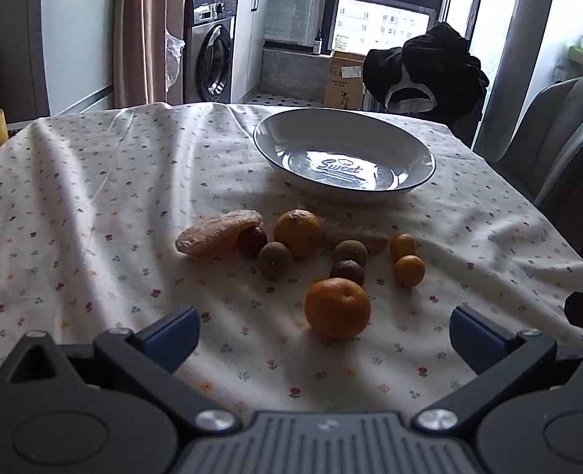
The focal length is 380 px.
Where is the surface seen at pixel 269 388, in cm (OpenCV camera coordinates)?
(-1.5, 9.1, 21.7)

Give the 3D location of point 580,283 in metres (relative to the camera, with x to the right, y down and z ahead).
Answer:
(0.293, 0.052, 0.304)

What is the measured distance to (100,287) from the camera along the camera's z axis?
0.817 feet

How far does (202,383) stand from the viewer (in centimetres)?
21.2

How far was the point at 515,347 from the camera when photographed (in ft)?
0.29

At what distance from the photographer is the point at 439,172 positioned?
45.6 cm

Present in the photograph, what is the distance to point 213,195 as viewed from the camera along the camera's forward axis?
1.214 ft

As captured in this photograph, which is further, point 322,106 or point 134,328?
point 322,106

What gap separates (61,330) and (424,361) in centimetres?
25.2

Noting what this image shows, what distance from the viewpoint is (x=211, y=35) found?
5.428 ft

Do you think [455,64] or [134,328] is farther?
[455,64]

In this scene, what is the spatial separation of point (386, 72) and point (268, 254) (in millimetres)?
1134

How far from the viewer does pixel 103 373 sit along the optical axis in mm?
84

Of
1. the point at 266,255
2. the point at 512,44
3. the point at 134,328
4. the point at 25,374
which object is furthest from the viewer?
the point at 512,44

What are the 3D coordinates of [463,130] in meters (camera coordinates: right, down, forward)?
(0.635, -0.394, 1.268)

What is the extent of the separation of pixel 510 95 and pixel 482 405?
141.7 centimetres

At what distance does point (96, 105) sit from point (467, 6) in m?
1.90

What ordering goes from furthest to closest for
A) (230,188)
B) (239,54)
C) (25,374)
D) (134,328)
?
(239,54)
(230,188)
(134,328)
(25,374)

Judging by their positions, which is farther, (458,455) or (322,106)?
(322,106)

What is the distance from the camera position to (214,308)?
25.8 cm

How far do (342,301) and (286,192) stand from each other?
178 millimetres

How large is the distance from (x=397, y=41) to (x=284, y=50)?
869 mm

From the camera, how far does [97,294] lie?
24.2cm
